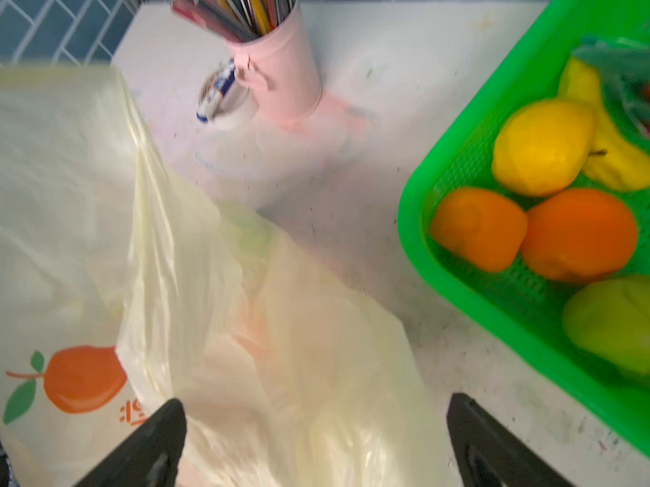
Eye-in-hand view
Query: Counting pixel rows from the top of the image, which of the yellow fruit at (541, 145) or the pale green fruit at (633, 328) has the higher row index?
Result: the pale green fruit
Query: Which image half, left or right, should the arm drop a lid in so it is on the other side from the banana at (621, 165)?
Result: left
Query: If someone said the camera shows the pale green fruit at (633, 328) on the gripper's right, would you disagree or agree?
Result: agree
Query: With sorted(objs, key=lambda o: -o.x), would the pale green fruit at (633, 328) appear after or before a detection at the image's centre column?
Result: before
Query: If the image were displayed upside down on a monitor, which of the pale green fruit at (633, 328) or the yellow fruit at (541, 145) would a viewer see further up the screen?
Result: the pale green fruit
